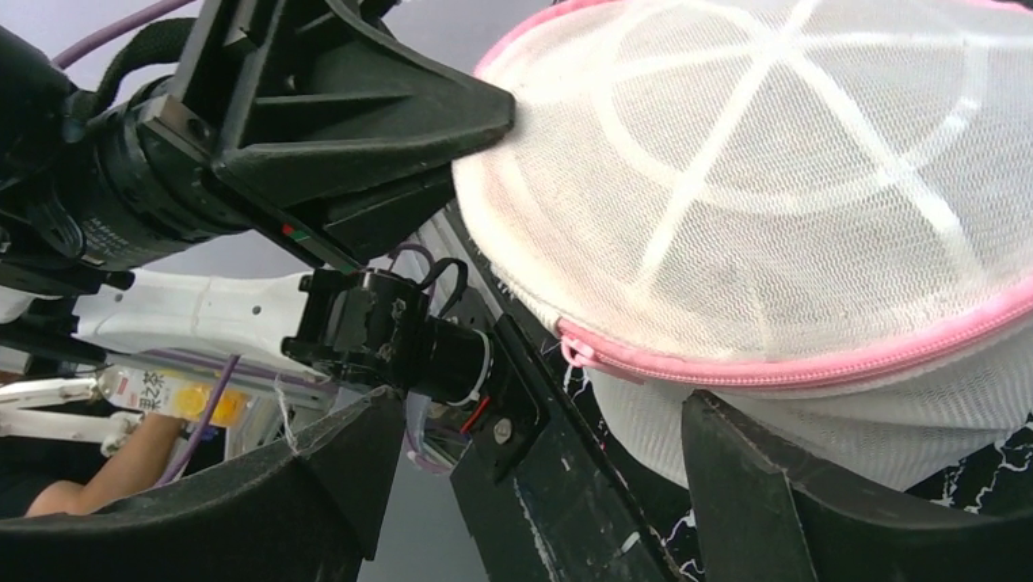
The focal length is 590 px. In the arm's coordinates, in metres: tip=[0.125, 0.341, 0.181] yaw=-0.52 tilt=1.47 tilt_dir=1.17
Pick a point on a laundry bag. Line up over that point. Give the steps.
Laundry bag: pixel (801, 200)
Where the gripper would land: (848, 505)
Error right in the picture ≈ 0.074 m, ignoring height (the point only appears left of the landing spot because of the viewpoint)
Error up in the picture ≈ 0.023 m
Picture right, in the arm's axes = (cos(yaw), sin(yaw)) = (cos(-0.52), sin(-0.52)) = (0.868, -0.497)
Picture up, in the arm's axes = (-sin(yaw), cos(yaw)) = (0.497, 0.868)
Move = error right × picture right + error up × picture up = 0.074 × (0.868, -0.497) + 0.023 × (0.497, 0.868) = (0.076, -0.017) m
Goal = tip + move = (0.125, 0.341) + (0.076, -0.017) = (0.201, 0.324) m
Distance to move = √(0.076² + (-0.017)²) = 0.078 m
Lined up to begin with (within 0.02 m)? 0.078 ≥ 0.02, so no
